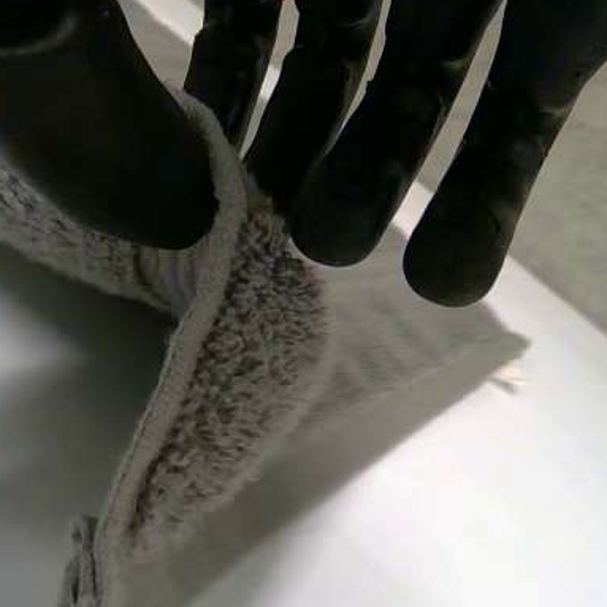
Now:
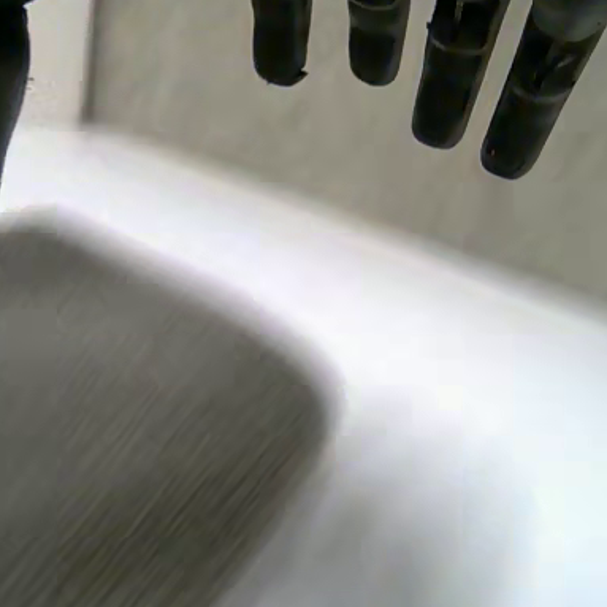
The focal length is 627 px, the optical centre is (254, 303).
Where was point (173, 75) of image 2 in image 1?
out of view
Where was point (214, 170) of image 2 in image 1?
out of view
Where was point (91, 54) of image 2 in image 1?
out of view
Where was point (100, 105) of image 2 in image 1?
out of view
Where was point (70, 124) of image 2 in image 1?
out of view
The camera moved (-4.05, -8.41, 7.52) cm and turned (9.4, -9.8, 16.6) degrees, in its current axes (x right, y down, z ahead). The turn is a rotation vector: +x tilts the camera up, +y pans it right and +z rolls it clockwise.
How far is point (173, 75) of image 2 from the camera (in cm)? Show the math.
Same point in image 1: out of view, so can't triangulate
Depth by eye ≈ 83.4 cm
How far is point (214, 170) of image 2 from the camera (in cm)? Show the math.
Same point in image 1: out of view, so can't triangulate
Depth by eye ≈ 80.0 cm
